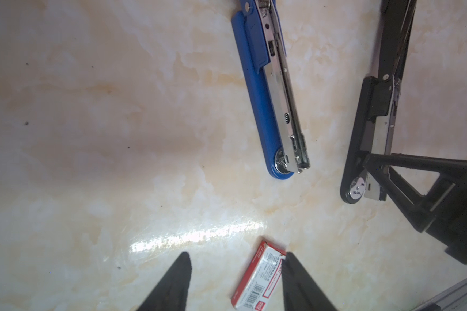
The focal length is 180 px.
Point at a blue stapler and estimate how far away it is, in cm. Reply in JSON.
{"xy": [255, 22], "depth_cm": 14.3}
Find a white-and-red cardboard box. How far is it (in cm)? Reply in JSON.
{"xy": [255, 289], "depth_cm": 19.0}
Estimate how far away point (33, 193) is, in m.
0.124
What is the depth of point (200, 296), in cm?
18.0
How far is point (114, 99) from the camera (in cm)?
13.5
